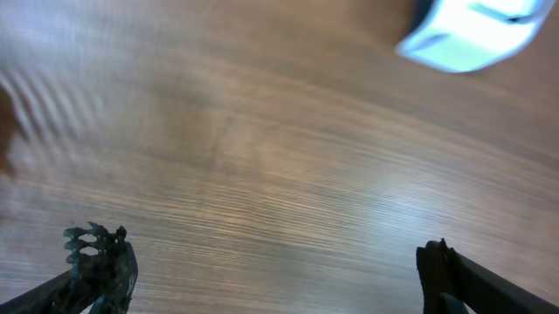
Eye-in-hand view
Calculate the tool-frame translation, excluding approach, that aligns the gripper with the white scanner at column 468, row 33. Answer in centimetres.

right: 15.9, then up: 6.2

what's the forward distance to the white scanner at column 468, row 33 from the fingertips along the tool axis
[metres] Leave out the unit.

0.187

